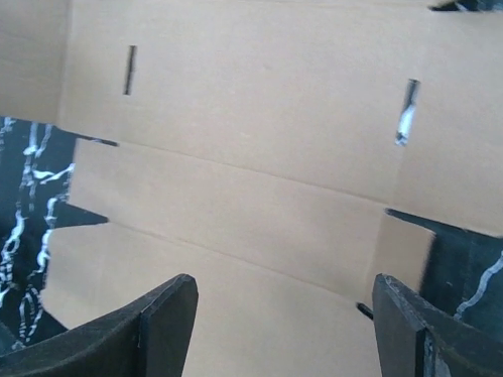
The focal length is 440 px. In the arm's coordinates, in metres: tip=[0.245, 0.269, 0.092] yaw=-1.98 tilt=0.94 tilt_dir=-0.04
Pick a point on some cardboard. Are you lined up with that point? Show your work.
Cardboard: at (239, 82)
Where the gripper would land, going straight down: (354, 264)
Offset right in the picture ≈ -0.063 m
Offset up in the picture ≈ 0.098 m
Picture right, in the arm's axes = (cos(yaw), sin(yaw)) = (cos(-1.98), sin(-1.98)) = (-0.398, -0.917)
Picture up, in the arm's axes = (-sin(yaw), cos(yaw)) = (0.917, -0.398)
Move = offset right * picture right + offset up * picture up = -0.063 * (-0.398, -0.917) + 0.098 * (0.917, -0.398) = (0.115, 0.019) m
New position = tip + move = (0.245, 0.269) + (0.115, 0.019) = (0.360, 0.288) m
Distance to move = sqrt(0.115^2 + 0.019^2) = 0.117 m
Lined up (within 0.02 m)? 0.117 >= 0.02, so no
